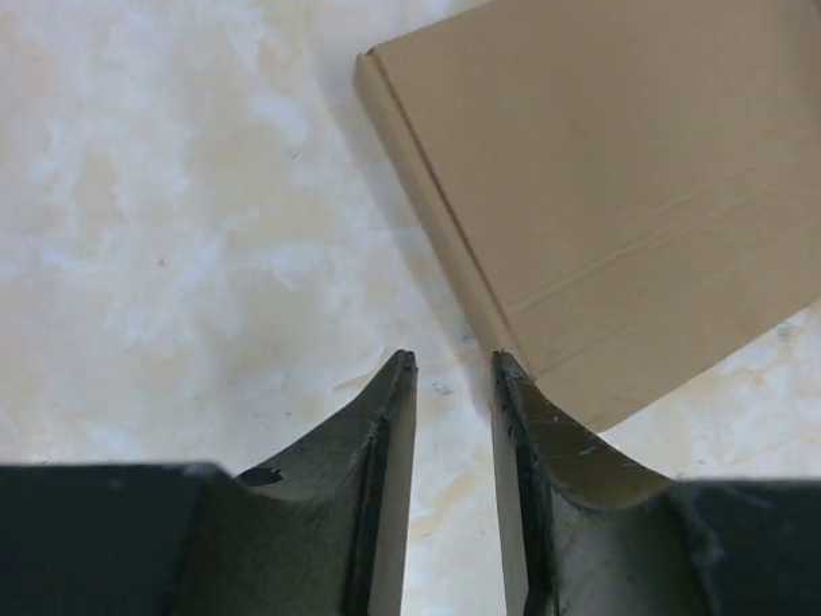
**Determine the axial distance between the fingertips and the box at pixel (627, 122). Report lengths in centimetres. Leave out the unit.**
11.3

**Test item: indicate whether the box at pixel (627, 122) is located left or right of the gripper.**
right

